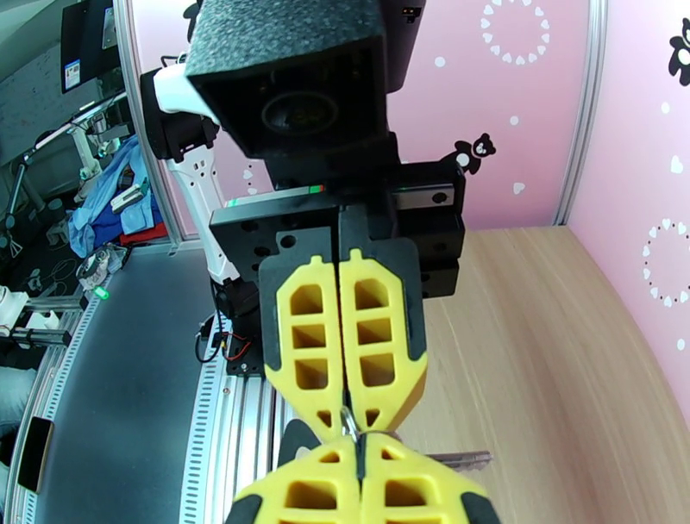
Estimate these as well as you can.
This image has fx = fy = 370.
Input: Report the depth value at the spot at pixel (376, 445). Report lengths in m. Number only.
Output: 0.082
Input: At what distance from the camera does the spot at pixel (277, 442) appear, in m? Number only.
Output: 0.464
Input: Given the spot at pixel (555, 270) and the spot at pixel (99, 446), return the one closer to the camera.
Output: spot at pixel (99, 446)
